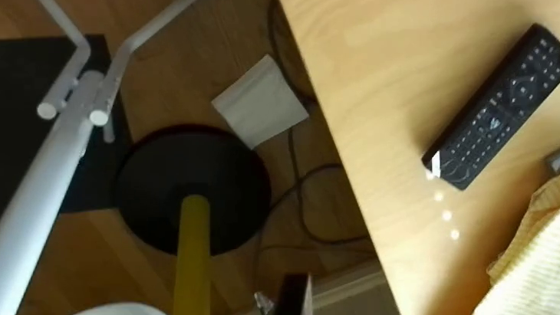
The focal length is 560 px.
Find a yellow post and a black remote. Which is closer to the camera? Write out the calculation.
Yellow post: pixel (192, 278), depth ≈ 109.7 cm
Black remote: pixel (537, 63), depth ≈ 49.7 cm
Comparison: 49.7 < 109.7
Closer: black remote
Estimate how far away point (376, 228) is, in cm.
59.4
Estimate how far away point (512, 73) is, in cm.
49.8
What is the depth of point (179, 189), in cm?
136.0
